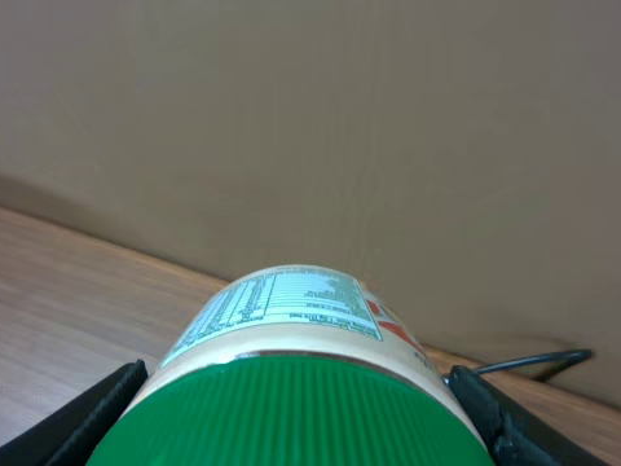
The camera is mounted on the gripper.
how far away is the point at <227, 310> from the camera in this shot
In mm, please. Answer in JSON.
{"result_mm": 85}
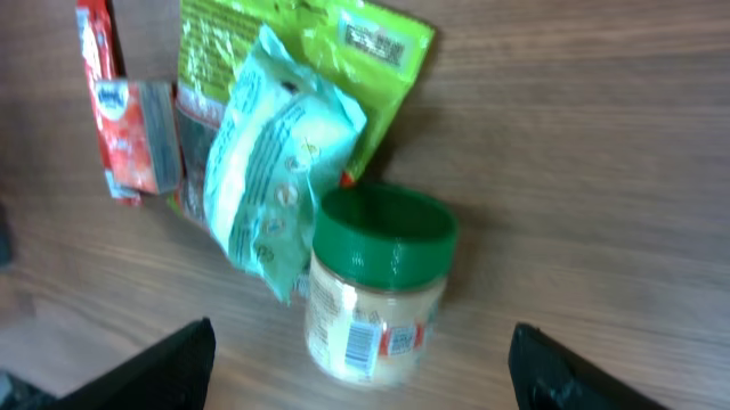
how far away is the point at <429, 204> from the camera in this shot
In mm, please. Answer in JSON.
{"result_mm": 195}
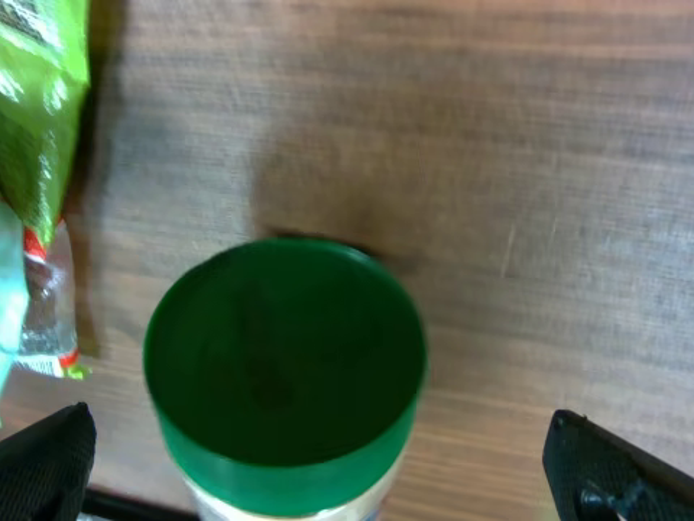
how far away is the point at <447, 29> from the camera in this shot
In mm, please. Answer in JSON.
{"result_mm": 91}
